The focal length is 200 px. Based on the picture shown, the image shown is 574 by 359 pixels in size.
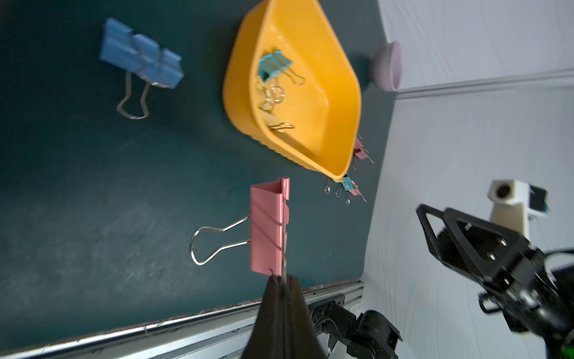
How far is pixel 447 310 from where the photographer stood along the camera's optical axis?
0.59 meters

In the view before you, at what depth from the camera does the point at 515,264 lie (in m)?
0.23

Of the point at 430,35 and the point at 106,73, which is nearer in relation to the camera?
the point at 106,73

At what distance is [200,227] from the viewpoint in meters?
0.21

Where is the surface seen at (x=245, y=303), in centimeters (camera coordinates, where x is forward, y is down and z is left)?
(27.8, 16.8, 5.3)

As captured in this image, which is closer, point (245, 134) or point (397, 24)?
point (245, 134)

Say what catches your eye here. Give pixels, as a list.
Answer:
- pink clip [266, 230]

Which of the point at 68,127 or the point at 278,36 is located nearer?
the point at 68,127

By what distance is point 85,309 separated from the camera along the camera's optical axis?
6.02 inches

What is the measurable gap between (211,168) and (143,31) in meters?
0.12

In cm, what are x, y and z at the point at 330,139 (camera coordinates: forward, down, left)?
(37.3, -5.9, -8.6)

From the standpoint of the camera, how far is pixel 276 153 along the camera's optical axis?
289 millimetres

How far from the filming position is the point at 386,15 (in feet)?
1.83

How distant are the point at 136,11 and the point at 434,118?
33.62 inches

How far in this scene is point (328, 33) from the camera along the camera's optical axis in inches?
9.91

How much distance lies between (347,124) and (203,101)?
0.25 metres

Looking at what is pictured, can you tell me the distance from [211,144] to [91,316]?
0.532 ft

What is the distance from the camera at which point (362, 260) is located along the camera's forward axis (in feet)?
2.12
